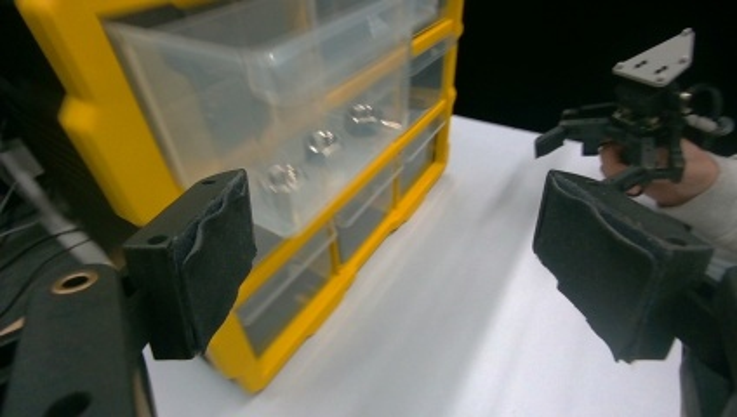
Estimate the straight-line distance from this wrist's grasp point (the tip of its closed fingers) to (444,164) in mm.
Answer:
459

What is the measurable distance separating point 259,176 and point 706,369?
20.5 centimetres

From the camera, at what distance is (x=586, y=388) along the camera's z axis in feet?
1.056

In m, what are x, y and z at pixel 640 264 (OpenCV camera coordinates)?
(0.053, 0.011, 0.074)

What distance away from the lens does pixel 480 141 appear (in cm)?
65.6

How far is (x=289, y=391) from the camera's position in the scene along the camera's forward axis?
0.325 metres

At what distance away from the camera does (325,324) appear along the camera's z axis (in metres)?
0.378

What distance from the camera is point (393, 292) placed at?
40.7 centimetres

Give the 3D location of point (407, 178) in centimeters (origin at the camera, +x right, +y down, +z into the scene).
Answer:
(5.0, -3.9, 48.3)

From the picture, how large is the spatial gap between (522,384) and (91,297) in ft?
1.136

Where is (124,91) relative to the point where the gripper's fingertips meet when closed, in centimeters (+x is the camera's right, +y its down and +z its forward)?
(-12.3, -5.2, 7.4)

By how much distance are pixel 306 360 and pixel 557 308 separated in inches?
10.09

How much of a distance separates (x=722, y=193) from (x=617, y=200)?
43.8cm

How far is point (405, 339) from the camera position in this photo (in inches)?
14.28

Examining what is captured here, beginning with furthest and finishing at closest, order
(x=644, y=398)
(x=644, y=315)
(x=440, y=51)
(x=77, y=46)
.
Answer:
(x=440, y=51)
(x=644, y=398)
(x=77, y=46)
(x=644, y=315)

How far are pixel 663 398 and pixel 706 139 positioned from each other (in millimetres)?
293

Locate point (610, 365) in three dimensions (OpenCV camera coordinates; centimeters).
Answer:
(21.8, 14.1, 33.7)

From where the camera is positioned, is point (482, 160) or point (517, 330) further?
point (482, 160)

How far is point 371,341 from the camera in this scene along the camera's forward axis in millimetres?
362

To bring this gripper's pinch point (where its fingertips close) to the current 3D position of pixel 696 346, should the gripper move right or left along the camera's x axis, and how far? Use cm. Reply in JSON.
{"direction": "right", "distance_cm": 5.6}

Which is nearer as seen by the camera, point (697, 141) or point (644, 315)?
point (644, 315)

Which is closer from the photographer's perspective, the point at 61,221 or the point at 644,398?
the point at 644,398

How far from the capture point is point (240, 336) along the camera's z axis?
273 millimetres

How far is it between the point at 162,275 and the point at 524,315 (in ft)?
1.242

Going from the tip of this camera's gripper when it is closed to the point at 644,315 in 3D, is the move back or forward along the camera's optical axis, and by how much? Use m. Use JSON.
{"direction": "back", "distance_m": 0.034}

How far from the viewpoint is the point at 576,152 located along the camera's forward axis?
620mm

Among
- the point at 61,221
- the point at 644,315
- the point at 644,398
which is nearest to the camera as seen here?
the point at 644,315
